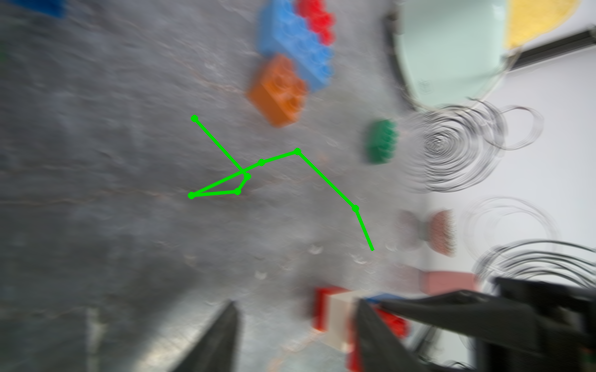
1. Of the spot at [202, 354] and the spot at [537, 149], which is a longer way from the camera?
The spot at [537, 149]
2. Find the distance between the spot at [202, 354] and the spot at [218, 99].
11.5 centimetres
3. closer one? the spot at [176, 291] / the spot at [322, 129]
The spot at [176, 291]
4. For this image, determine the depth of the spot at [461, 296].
15.5 centimetres
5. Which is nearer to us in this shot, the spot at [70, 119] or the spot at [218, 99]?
The spot at [70, 119]
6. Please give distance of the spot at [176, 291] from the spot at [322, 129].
17.3 centimetres
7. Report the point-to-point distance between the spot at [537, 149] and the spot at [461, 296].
72.2 centimetres
